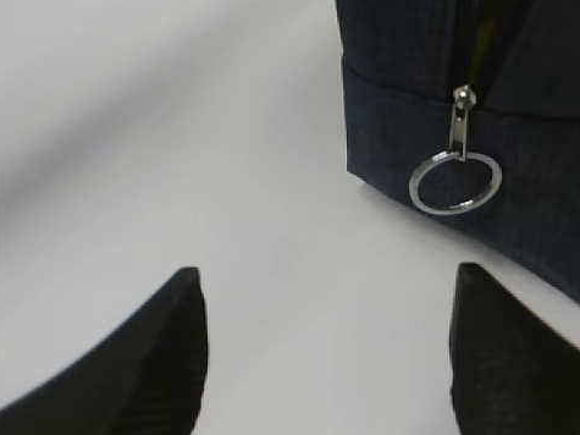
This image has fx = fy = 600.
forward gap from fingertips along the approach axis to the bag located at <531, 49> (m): 0.057
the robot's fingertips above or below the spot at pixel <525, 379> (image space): above
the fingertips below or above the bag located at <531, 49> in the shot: below
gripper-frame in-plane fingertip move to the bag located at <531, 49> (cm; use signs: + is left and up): (-5.6, 3.9)
